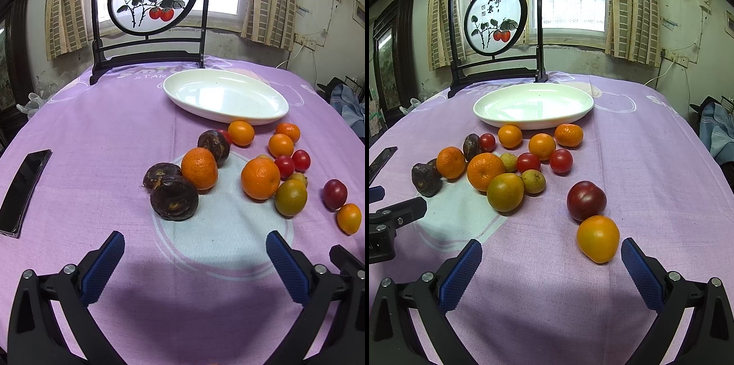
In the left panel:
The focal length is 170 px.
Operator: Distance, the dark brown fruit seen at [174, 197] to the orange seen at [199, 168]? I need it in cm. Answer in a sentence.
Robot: The distance from the dark brown fruit seen at [174, 197] to the orange seen at [199, 168] is 3.8 centimeters.
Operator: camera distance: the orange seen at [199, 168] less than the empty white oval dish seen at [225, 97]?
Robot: Yep.
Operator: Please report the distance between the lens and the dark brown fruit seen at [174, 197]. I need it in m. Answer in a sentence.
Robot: The range from the camera to the dark brown fruit seen at [174, 197] is 0.149 meters.
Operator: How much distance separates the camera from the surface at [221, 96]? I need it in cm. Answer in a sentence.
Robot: From the lens, the surface at [221, 96] is about 32.4 centimeters away.
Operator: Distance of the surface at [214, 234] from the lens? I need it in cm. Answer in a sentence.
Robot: The surface at [214, 234] sits 15.7 centimeters from the camera.
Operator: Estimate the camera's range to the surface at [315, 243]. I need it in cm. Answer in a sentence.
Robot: The distance from the camera to the surface at [315, 243] is 14.2 centimeters.
